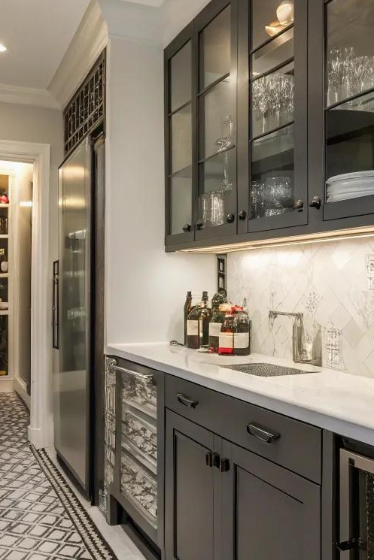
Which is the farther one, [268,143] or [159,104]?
[159,104]

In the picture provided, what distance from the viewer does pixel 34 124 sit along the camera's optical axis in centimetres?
433

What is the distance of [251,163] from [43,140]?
8.35 ft

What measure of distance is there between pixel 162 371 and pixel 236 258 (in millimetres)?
985

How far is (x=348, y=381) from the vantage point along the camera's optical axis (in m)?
1.96

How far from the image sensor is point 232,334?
103 inches

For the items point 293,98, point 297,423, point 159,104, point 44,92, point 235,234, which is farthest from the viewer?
point 44,92

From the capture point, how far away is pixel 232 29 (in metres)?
2.48

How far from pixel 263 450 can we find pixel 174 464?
2.22ft

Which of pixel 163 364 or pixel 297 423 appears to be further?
pixel 163 364

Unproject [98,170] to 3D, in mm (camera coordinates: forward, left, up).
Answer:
(3138, 517, 626)

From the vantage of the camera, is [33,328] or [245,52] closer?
[245,52]

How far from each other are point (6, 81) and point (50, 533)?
317 cm

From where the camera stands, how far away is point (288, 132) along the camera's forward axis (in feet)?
6.92

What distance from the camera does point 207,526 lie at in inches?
74.7

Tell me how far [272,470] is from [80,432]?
194cm

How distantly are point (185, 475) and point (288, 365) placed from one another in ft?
2.10

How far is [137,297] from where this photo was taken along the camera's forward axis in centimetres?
303

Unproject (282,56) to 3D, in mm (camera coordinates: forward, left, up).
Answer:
(2152, -352, 841)

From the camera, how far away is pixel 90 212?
124 inches

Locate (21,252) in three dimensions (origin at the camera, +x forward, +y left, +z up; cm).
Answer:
(615, 191, 31)

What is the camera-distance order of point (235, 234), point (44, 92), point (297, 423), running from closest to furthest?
point (297, 423) → point (235, 234) → point (44, 92)

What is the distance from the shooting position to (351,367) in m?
2.17
